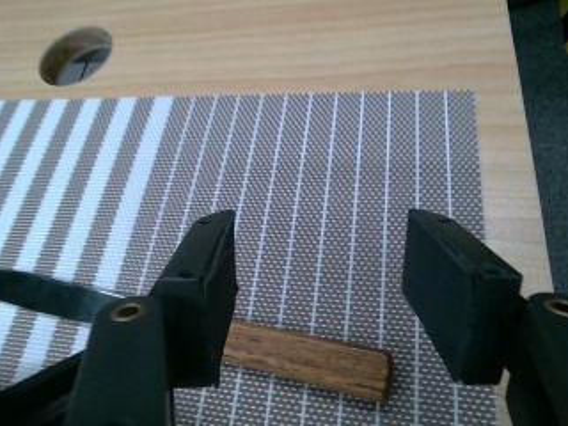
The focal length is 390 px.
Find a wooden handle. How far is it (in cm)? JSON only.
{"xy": [345, 368], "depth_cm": 13.2}
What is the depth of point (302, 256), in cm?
16.1
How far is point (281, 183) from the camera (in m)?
0.18
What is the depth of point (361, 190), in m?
0.17
